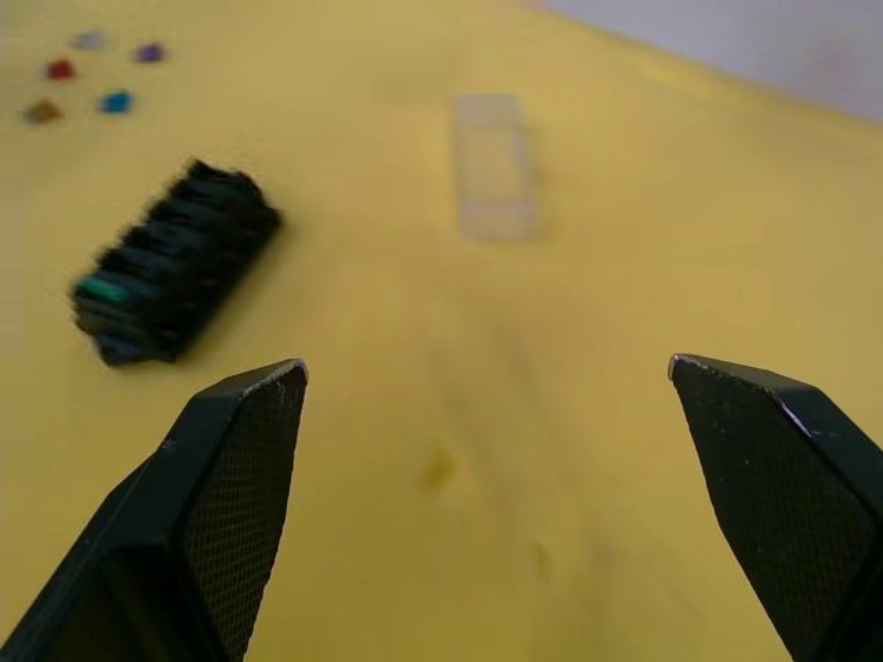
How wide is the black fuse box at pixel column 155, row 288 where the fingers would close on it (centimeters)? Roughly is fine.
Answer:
5
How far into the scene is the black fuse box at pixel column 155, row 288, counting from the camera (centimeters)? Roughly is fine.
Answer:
21
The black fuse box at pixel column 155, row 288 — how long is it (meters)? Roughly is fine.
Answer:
0.10
